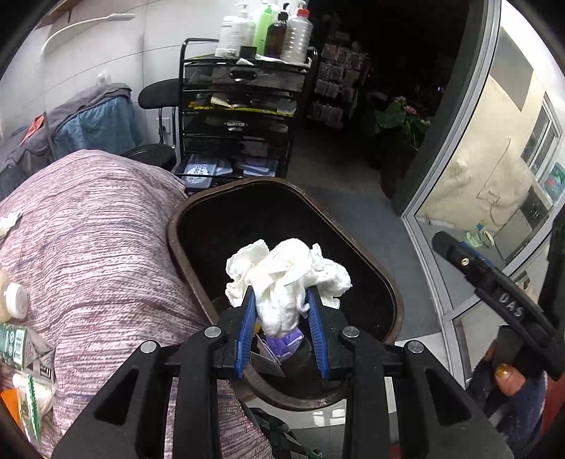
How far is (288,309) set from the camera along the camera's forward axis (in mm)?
108

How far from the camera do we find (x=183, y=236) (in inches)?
10.10

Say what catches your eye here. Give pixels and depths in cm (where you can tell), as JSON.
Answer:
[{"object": "knitted cushion", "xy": [88, 247]}, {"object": "crumpled tissue", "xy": [288, 272], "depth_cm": 10.9}, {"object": "brown bin", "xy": [317, 235], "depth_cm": 32.4}]

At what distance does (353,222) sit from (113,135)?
140.6 centimetres

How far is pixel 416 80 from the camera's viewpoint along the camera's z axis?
1963mm

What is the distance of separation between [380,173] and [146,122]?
77.27 inches

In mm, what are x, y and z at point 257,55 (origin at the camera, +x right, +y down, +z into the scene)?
(-71, -493, 433)

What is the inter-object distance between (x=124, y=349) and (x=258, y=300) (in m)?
0.101

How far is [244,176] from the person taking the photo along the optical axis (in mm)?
651

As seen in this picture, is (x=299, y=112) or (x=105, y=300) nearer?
(x=105, y=300)

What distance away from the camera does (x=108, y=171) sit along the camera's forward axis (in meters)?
0.203

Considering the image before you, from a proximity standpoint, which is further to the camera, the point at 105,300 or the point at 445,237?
the point at 445,237

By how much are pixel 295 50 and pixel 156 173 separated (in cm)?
46.8

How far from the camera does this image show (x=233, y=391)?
0.168 m

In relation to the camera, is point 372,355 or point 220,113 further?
point 220,113

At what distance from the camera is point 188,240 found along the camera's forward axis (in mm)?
274

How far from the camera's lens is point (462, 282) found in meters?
1.076

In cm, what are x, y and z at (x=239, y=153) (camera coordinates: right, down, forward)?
(-13.5, -25.6, 62.0)
